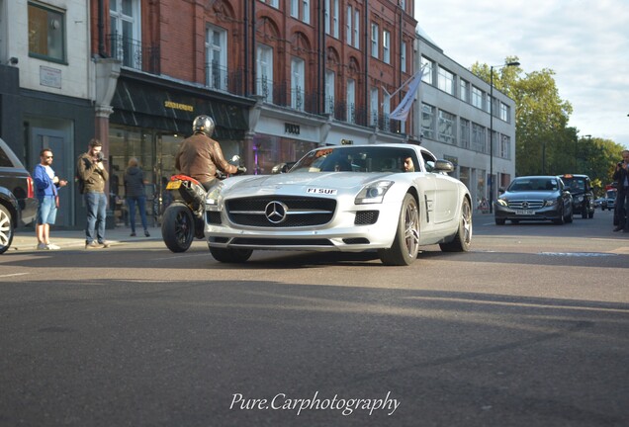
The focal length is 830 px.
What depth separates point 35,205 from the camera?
522 inches

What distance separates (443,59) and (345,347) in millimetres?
59421

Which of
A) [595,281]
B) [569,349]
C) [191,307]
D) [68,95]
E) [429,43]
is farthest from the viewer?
[429,43]

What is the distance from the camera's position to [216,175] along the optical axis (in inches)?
454

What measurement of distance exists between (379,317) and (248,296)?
1.39m

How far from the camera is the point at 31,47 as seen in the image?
21.4m

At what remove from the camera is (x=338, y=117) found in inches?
1622

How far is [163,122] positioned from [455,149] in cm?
4044

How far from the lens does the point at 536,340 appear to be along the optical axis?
446 cm

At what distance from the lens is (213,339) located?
4.43m

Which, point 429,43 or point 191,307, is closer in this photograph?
point 191,307

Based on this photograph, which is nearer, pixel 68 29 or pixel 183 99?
pixel 68 29

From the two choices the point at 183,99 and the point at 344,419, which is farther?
the point at 183,99

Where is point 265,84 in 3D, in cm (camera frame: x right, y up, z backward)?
(-197, 519, -3341)

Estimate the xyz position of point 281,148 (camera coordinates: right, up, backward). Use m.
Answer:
(-1.41, 2.76, -35.44)

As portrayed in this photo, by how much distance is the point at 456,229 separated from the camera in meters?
11.1

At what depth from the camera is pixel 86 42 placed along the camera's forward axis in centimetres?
2322

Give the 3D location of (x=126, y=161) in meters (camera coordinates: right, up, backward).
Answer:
(-5.72, 1.58, -25.22)

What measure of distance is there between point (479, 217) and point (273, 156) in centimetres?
1033

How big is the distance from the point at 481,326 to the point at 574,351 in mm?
782

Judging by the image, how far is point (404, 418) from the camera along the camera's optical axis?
295cm

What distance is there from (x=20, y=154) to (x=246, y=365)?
18406 mm

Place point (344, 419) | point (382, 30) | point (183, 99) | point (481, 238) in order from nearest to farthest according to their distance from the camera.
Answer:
1. point (344, 419)
2. point (481, 238)
3. point (183, 99)
4. point (382, 30)
